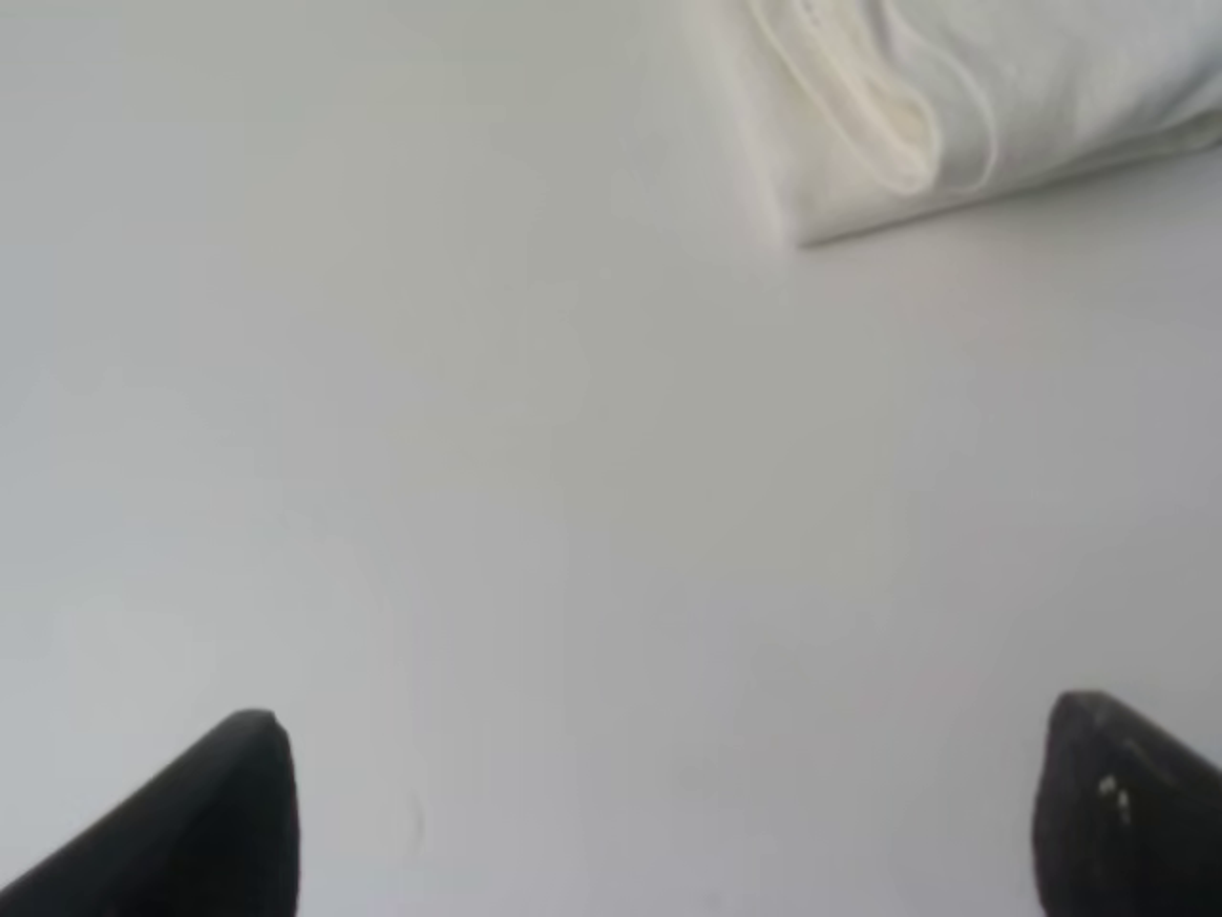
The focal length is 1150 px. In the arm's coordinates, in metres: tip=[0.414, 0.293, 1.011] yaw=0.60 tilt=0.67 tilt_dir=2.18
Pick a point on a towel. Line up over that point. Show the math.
Towel: at (888, 109)
Where the gripper would land: (641, 767)
Gap right in the picture ~ 0.087 m
Gap up in the picture ~ 0.216 m
Picture right, in the arm's axes = (cos(yaw), sin(yaw)) = (cos(0.60), sin(0.60)) = (0.825, 0.565)
Picture up, in the arm's axes = (-sin(yaw), cos(yaw)) = (-0.565, 0.825)
Move = gap right * picture right + gap up * picture up = 0.087 * (0.825, 0.565) + 0.216 * (-0.565, 0.825) = (-0.050, 0.227) m
New position = tip + move = (0.414, 0.293) + (-0.050, 0.227) = (0.364, 0.520) m
Length of the move = sqrt((-0.050)**2 + 0.227**2) = 0.232 m
Lined up already (within 0.02 m)? 0.232 >= 0.02, so no
